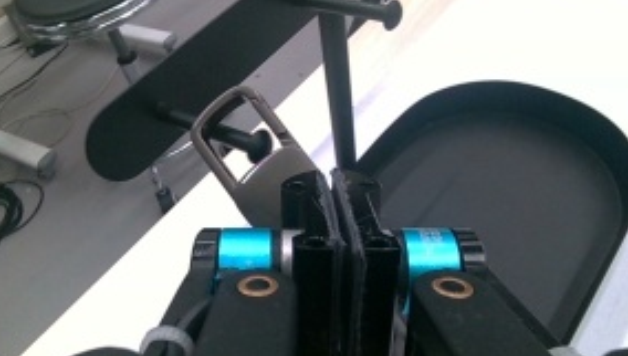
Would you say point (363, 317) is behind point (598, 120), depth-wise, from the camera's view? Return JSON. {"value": false}
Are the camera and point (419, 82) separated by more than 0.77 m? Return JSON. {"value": false}
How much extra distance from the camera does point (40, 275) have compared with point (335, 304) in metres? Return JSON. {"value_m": 1.070}
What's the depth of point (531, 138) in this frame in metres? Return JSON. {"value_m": 0.348}
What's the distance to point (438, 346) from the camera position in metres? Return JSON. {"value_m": 0.065}
